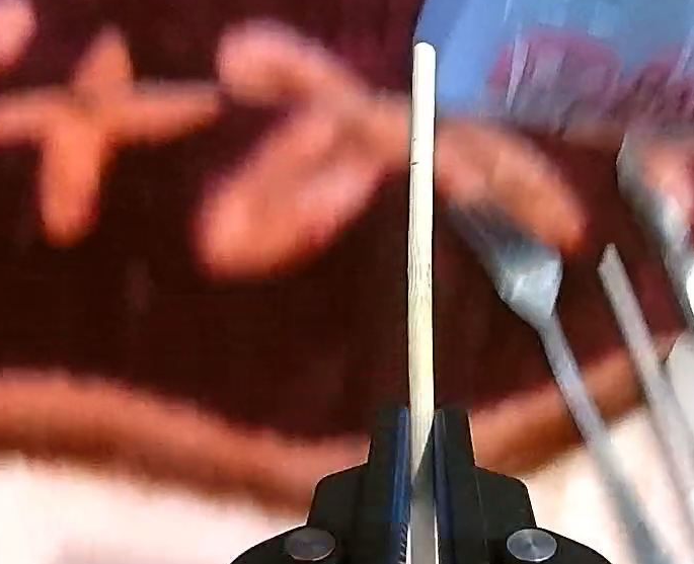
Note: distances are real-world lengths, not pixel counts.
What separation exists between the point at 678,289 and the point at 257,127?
170 millimetres

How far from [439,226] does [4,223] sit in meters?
0.154

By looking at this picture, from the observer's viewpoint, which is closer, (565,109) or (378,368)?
(378,368)

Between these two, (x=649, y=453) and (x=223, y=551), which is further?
(x=649, y=453)

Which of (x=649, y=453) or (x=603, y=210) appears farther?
(x=603, y=210)

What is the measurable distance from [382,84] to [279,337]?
0.133 m

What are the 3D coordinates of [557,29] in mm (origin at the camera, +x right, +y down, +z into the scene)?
(72, -89, 198)

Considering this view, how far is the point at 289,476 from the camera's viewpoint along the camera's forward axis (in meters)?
0.174

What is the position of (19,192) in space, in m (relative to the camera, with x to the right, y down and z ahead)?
(-0.119, -0.030, 0.202)

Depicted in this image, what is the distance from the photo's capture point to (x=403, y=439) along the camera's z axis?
0.109 meters

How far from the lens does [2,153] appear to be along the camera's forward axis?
0.208 m

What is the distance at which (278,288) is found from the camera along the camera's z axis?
199mm

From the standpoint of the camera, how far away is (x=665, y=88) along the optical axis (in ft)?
0.734

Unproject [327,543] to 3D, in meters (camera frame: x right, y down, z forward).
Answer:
(-0.003, 0.036, 0.081)

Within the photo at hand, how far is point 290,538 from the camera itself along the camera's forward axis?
0.270 feet

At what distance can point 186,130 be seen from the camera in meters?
0.221

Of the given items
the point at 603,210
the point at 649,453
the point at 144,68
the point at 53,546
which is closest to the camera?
the point at 53,546

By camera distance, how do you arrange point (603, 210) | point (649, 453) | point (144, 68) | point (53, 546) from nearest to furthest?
point (53, 546) → point (649, 453) → point (603, 210) → point (144, 68)

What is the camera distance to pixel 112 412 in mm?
175

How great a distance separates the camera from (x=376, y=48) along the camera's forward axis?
0.899 ft

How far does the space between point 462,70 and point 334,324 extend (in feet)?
0.364

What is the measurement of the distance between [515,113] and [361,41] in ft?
0.267

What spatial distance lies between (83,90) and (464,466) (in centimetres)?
21.8
